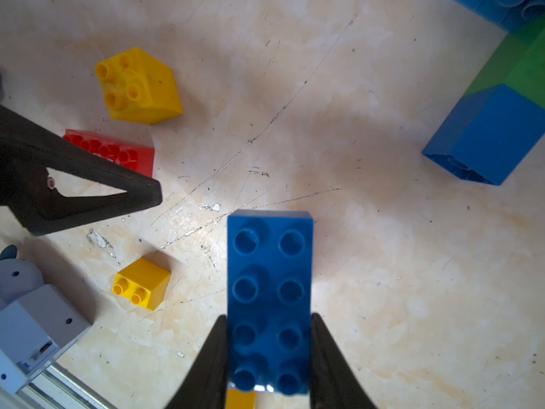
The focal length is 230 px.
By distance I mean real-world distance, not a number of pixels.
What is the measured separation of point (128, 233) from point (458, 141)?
0.246 m

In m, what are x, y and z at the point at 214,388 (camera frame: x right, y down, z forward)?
(-0.017, 0.051, 0.068)

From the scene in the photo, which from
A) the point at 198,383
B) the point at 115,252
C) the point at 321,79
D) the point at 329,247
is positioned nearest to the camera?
the point at 198,383

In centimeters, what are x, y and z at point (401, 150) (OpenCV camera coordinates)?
(8.8, -3.4, 16.1)

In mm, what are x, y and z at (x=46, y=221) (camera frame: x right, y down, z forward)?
(-126, 9, 121)

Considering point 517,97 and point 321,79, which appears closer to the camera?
point 517,97

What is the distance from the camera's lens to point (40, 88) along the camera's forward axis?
183 millimetres

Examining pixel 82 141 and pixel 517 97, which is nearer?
pixel 517 97

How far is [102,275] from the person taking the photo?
21.1 centimetres

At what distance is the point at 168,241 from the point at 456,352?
0.795ft

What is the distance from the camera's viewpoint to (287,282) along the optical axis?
0.083 meters

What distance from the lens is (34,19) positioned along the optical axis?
17.2cm

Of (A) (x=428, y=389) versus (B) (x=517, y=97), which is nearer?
(B) (x=517, y=97)

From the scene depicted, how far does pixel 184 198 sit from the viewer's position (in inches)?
7.32

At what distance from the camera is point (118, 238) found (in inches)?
7.92

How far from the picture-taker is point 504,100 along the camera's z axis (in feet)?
0.399

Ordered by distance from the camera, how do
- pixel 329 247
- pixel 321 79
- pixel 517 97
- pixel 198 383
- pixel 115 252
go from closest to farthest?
pixel 198 383 < pixel 517 97 < pixel 321 79 < pixel 329 247 < pixel 115 252

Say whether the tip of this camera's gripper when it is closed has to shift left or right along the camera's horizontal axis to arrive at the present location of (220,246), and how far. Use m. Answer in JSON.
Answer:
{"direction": "left", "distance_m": 0.040}

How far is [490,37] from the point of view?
0.143 meters

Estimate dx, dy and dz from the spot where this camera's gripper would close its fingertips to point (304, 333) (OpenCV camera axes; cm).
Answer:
(1.6, -0.6, -1.2)

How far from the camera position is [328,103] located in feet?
0.526

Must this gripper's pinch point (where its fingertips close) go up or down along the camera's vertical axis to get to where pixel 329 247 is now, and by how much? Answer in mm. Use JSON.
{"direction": "up", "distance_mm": 19}

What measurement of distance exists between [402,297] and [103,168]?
21.1 cm

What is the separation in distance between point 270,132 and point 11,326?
0.812ft

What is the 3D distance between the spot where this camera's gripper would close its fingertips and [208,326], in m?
0.134

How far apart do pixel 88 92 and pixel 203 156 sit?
0.361 ft

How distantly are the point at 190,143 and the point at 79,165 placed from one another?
8.3 centimetres
